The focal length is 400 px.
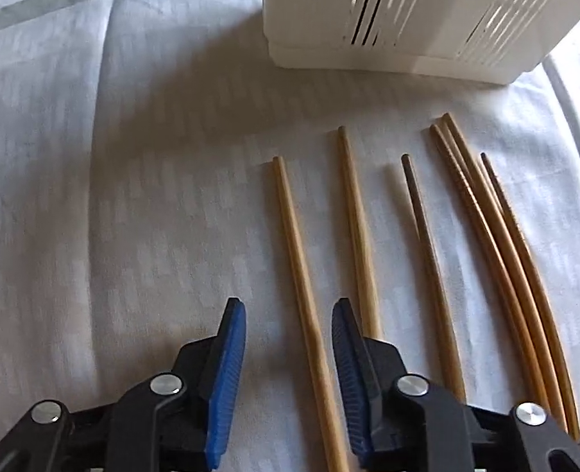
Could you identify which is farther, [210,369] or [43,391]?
[43,391]

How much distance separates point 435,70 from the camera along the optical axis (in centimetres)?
16.7

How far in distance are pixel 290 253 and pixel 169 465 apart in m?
0.090

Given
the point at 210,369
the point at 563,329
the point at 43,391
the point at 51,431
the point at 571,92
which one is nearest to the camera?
the point at 51,431

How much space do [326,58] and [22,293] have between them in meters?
0.162

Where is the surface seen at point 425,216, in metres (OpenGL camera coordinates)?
(0.054, 0.007, -0.151)

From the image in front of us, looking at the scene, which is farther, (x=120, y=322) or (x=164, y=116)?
(x=164, y=116)

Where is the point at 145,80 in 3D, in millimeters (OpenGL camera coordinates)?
(-65, 69, -159)

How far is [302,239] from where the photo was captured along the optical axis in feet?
0.485

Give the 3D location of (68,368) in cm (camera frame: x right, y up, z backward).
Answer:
(-8.4, -5.2, -12.8)

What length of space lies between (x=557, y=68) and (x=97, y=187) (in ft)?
0.852

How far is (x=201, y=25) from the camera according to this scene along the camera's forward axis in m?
0.169

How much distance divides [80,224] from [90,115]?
50 millimetres

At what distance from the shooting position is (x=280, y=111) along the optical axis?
160 millimetres

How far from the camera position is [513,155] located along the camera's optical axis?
166mm

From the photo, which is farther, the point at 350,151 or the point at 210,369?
the point at 350,151

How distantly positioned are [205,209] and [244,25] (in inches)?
3.72

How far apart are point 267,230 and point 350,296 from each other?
3.9 cm

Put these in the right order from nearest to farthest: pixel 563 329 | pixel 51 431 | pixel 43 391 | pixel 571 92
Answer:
pixel 51 431 → pixel 43 391 → pixel 563 329 → pixel 571 92

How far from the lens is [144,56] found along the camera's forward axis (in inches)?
6.41

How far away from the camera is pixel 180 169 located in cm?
15.1

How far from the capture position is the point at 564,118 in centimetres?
17.6

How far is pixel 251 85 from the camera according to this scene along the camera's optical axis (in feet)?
0.533
